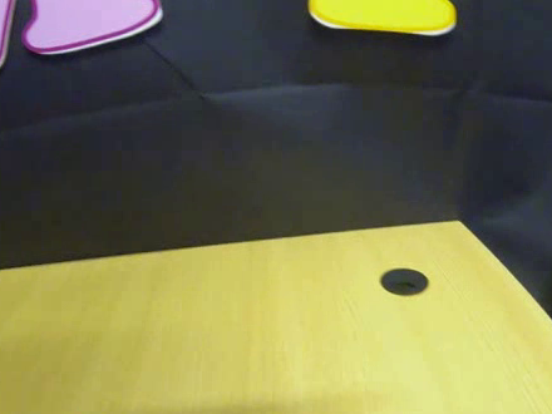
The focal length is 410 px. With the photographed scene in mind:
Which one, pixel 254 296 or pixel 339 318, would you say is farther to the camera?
pixel 254 296

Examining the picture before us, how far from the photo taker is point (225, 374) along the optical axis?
319 mm

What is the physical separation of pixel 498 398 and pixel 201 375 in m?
0.258

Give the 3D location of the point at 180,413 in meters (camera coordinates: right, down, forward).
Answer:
(-0.072, 0.186, 0.276)

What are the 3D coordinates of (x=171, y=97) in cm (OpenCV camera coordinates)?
(-10.9, -14.1, 42.2)

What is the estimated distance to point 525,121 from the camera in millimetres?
448

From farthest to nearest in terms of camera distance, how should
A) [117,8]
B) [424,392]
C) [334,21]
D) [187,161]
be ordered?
[187,161] > [334,21] > [117,8] > [424,392]

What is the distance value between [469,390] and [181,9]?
0.477m

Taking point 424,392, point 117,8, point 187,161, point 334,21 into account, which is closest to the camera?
point 424,392

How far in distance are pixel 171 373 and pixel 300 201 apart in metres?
0.289

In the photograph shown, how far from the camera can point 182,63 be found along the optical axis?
40.3 centimetres

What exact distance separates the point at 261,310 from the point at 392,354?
0.147m

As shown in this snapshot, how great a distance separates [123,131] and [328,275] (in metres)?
0.301

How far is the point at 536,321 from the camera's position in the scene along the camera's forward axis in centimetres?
32.9

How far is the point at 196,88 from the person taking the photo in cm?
42.0

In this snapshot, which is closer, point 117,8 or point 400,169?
point 117,8

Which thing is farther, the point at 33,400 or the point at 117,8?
the point at 117,8

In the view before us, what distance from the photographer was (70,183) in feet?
1.535

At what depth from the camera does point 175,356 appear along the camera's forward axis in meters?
0.344

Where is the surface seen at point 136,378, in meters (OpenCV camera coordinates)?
(-0.124, 0.175, 0.318)

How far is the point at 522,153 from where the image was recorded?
0.473 metres

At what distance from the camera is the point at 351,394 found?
11.19 inches

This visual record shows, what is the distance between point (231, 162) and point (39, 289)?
0.334m
